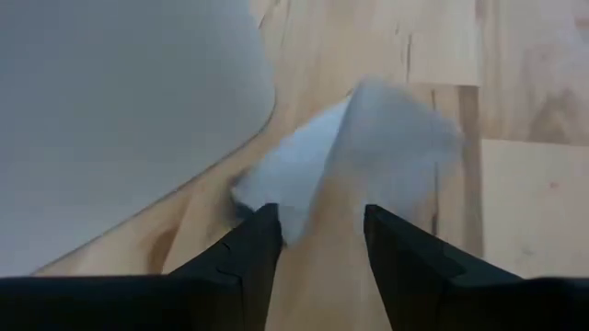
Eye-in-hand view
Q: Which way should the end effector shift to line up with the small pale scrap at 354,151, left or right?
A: Right.
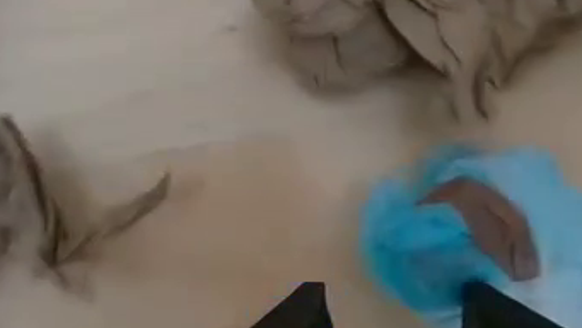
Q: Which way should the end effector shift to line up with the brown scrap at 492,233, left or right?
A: Right.
